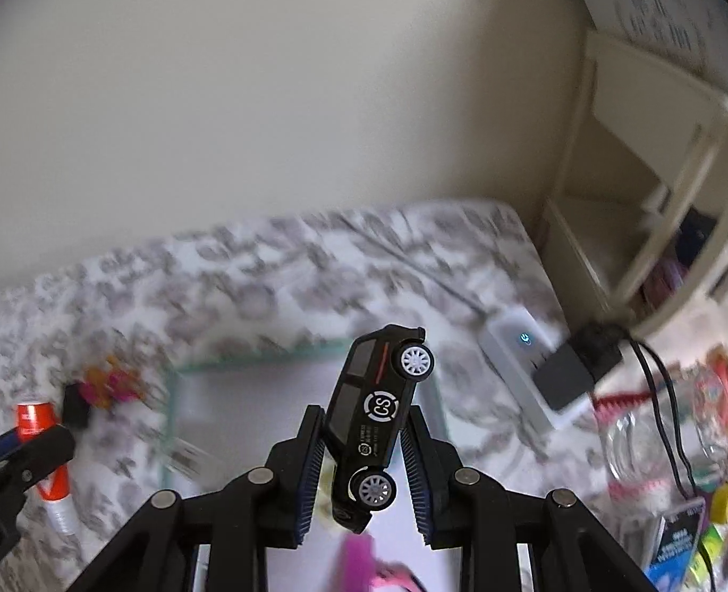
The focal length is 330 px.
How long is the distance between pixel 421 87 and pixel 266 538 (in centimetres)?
41.9

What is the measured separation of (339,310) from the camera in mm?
327

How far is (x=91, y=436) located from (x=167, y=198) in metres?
0.33

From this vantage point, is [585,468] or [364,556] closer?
[364,556]

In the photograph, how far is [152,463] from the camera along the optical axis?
234 mm

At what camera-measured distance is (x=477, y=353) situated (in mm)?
290

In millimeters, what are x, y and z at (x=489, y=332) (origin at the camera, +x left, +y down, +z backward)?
(-110, 30, -273)

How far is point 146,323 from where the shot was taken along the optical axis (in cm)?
33.5

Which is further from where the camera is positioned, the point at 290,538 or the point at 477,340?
the point at 477,340

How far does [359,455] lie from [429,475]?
0.079 feet

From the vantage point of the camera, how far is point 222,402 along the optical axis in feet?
0.88

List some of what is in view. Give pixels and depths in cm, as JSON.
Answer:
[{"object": "black toy car", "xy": [378, 417], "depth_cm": 9.5}]

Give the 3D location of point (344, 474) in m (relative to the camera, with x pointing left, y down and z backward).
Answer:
(0.006, 0.054, -0.089)

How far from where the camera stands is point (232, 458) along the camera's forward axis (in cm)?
23.7

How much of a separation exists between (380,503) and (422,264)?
30.1 centimetres

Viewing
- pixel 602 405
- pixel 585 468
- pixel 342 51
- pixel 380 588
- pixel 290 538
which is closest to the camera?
pixel 290 538

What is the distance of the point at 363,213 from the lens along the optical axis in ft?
1.38

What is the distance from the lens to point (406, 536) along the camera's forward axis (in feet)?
0.64
